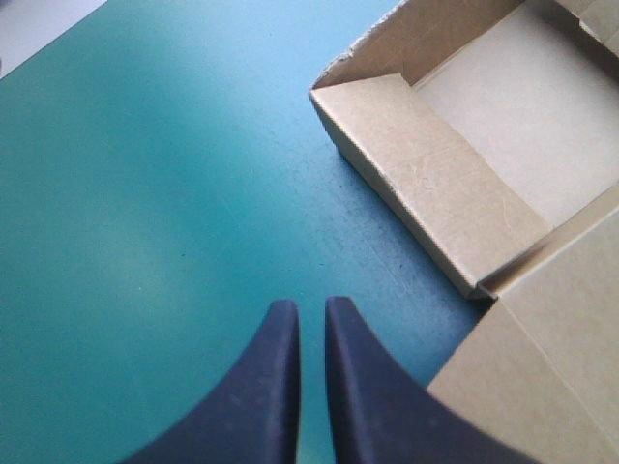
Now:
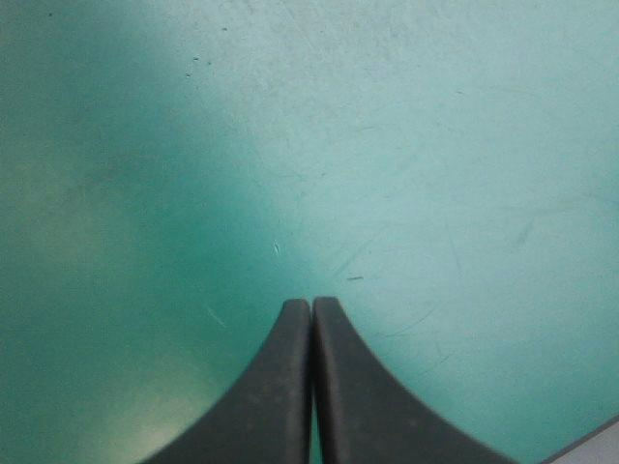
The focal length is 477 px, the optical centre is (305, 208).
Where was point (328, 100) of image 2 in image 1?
[415, 329]
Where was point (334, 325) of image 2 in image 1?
on the gripper
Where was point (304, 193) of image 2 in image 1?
hidden
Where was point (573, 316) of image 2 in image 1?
out of view
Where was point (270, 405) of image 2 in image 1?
on the gripper
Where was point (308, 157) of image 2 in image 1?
hidden
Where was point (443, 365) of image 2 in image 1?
out of view
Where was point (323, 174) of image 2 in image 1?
hidden
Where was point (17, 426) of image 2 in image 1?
out of view
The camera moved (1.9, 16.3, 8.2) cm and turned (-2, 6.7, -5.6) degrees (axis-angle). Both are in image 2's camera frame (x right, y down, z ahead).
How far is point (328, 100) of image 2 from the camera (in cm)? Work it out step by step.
Same point in image 1: (415, 329)
Lens distortion: small
With the camera's turn undone = (415, 329) rotated by (2, -6.7, 5.6) degrees = (346, 317)
Parallax in y = 317 − 100 = 217 px
Pixels from centre = 317 − 208 = 109 px
Depth = (focal length × move down − pixels from centre × move ahead) ÷ parallax = (477 × 16.3 − 109 × 8.2) ÷ 217 = (7775.1 − 893.8) ÷ 217 = 6881.3 ÷ 217 = 31.7 cm
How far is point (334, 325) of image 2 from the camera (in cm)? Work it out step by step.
Same point in image 1: it moves with the camera, so can't triangulate
Estimated depth ≈ 10.0 cm
